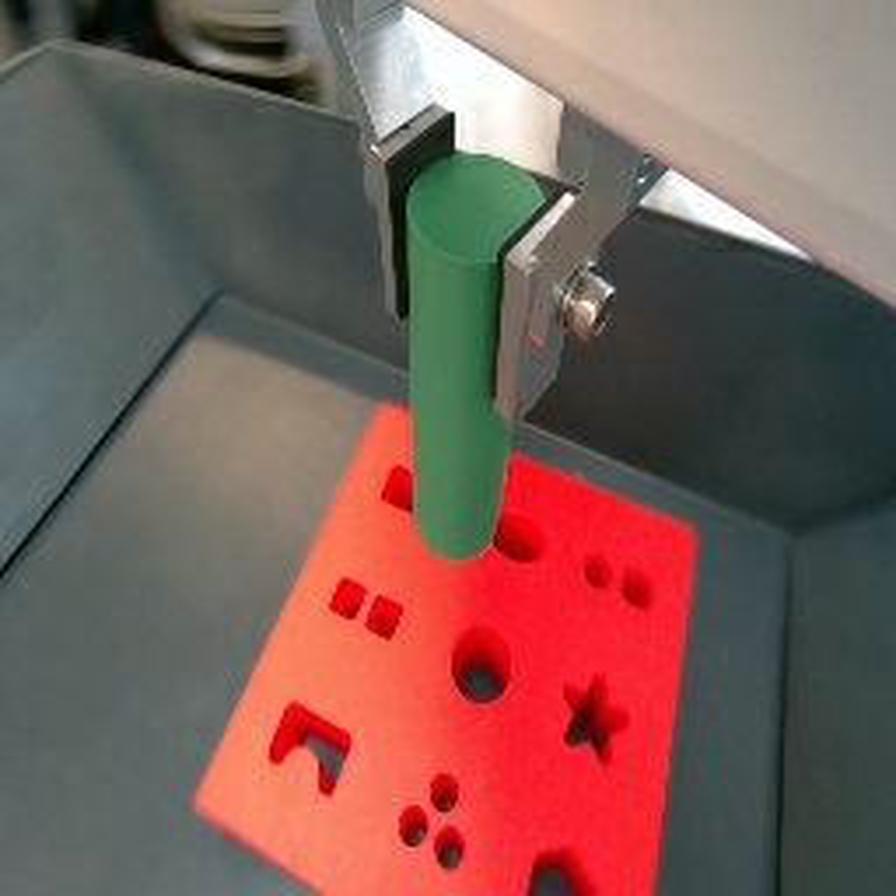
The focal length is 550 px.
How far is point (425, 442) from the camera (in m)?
0.161
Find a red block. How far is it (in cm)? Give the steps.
Location: (407, 719)
Opposite edges: (283, 616), (664, 775)
Apparent size = sqrt((664 - 283)^2 + (775 - 616)^2) = 413 px
Real size: about 22.6 cm
Depth = focal length * real size / apparent size = 550 * 22.6 / 413 = 30.1 cm
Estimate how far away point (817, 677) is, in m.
0.341
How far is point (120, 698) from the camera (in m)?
0.361
